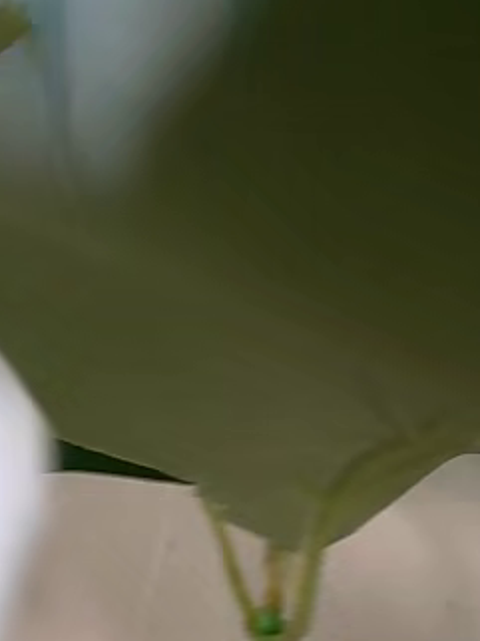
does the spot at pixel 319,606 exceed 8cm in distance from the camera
Yep.
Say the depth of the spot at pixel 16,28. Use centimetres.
Depth: 13.4cm.
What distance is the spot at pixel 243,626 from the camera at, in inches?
Roughly 5.3in.
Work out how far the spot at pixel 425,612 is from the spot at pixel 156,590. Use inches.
roughly 1.9in
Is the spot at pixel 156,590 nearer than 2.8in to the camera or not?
Nope.
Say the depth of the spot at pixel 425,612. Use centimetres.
12.6cm from the camera.
